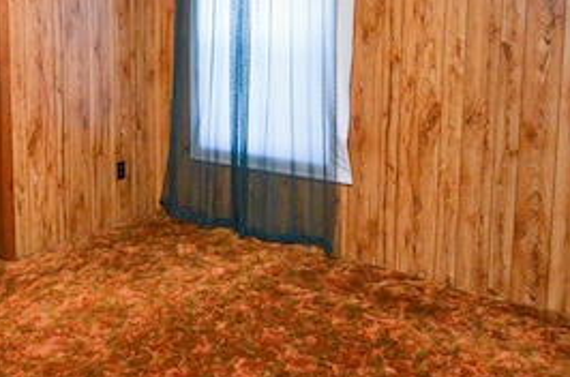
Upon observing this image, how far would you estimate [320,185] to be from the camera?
3576 mm

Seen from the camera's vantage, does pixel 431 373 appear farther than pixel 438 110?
No

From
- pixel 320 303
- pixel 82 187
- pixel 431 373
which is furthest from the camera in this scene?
pixel 82 187

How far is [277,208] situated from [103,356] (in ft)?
5.14

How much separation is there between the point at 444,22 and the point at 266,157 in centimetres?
127

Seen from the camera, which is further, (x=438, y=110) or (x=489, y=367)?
(x=438, y=110)

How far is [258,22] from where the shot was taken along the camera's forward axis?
3.50 meters

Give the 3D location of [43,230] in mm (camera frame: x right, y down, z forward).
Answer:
(-1480, 262, 3449)

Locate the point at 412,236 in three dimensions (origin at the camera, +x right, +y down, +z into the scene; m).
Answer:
(0.64, 0.23, 3.45)

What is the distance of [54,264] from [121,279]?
0.45m

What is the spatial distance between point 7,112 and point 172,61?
4.12 ft

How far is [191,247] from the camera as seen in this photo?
366cm

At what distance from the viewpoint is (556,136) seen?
3022 mm

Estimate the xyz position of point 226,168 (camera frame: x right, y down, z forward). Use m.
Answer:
(-0.41, -0.14, 3.91)

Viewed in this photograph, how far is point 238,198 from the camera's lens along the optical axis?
382 centimetres

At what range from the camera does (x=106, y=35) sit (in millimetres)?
3604

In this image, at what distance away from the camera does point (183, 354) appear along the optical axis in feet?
8.33

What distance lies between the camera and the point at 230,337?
2.71 metres

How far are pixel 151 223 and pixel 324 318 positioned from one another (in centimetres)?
158

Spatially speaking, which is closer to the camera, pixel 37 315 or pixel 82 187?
pixel 37 315

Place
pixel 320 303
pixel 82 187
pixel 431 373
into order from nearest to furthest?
1. pixel 431 373
2. pixel 320 303
3. pixel 82 187

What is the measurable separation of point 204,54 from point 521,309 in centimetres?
221

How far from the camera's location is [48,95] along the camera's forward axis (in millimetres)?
3302
